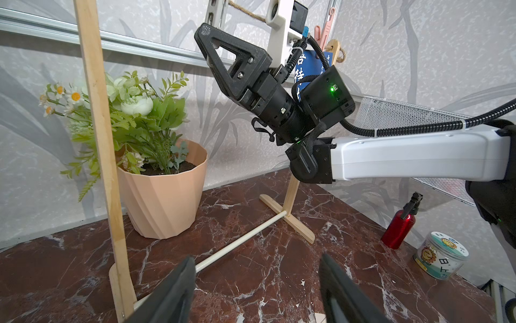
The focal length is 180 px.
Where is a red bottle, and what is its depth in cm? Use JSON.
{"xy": [404, 220], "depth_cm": 52.2}
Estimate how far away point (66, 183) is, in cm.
42.0
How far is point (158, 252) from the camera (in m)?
0.41
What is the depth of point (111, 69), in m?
0.39
